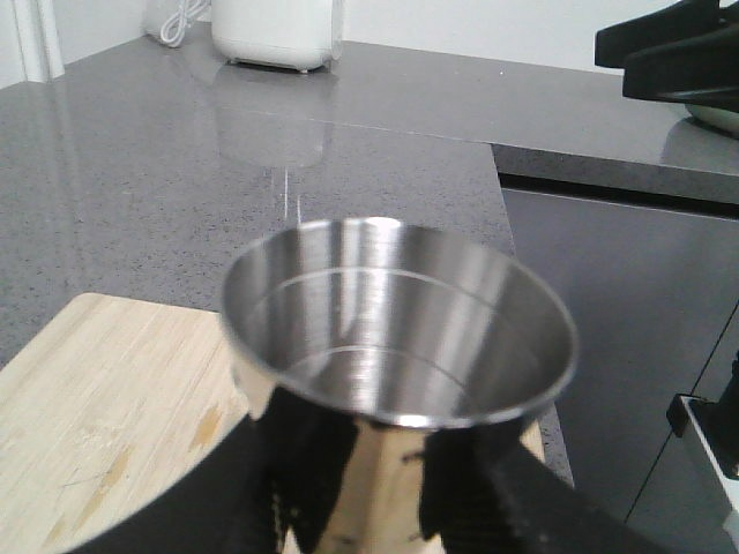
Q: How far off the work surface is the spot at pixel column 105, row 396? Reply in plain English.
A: The spot at pixel column 105, row 396 is 0.8 inches above the work surface.
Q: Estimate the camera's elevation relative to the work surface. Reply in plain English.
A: The camera is 9.3 inches above the work surface.
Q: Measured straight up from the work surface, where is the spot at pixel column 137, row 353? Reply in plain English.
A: Measured up from the work surface, the spot at pixel column 137, row 353 is at 0.8 inches.
